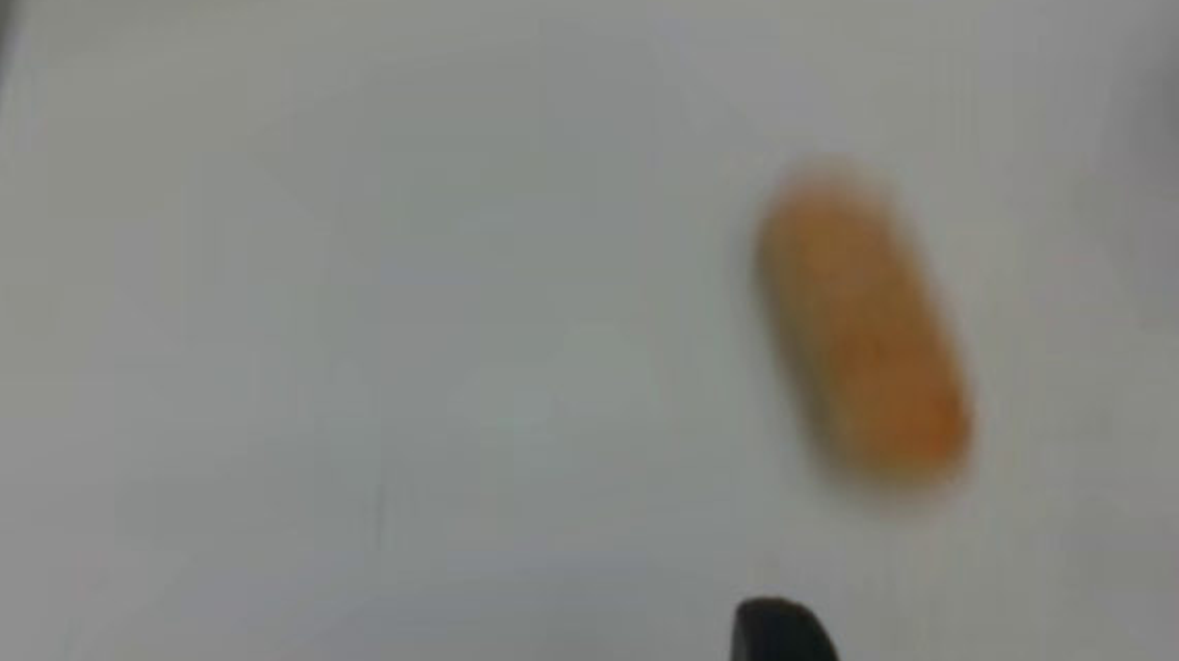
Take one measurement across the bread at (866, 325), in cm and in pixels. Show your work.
Physical span ≈ 6.1 cm
Edges: (791, 355), (930, 300)
Span in pixels = √((930 - 791)² + (355 - 300)²) = 149 px
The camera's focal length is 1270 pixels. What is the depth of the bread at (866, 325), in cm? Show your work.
Distance from the camera = focal length × physical span / span in pixels = 1270 × 6.1 / 149 = 52.0 cm
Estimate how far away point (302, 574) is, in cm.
51.0
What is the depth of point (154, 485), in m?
0.538
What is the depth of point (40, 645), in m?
0.499
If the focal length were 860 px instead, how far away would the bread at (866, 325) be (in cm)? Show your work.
Distance from the camera = focal length × physical span / span in pixels = 860 × 6.1 / 149 = 35.2 cm
